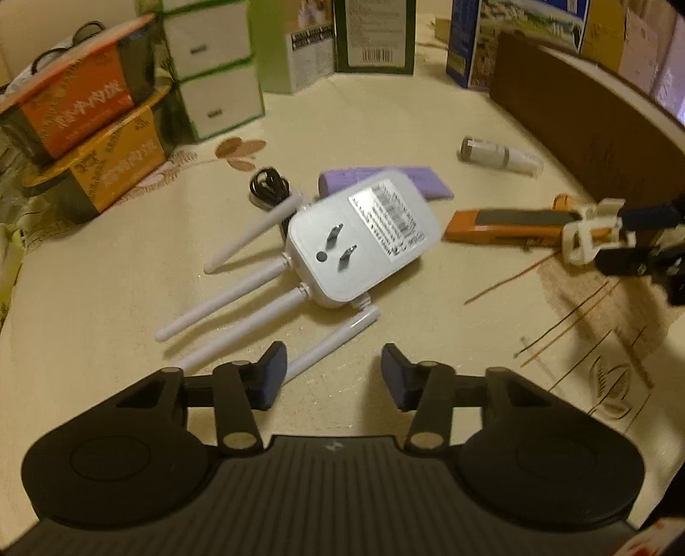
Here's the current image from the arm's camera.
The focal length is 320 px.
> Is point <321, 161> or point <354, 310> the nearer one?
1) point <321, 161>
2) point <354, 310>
2)
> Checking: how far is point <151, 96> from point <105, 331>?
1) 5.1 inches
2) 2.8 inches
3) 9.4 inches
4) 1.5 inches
3)
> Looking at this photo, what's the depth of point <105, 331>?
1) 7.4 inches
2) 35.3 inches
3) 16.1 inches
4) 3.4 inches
1)
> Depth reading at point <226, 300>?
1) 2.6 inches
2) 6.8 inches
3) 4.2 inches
2)
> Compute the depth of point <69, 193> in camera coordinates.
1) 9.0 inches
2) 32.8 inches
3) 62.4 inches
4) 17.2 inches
1)
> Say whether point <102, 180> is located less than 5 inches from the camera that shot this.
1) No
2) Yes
1)
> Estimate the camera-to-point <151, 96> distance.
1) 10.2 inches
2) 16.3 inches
1)
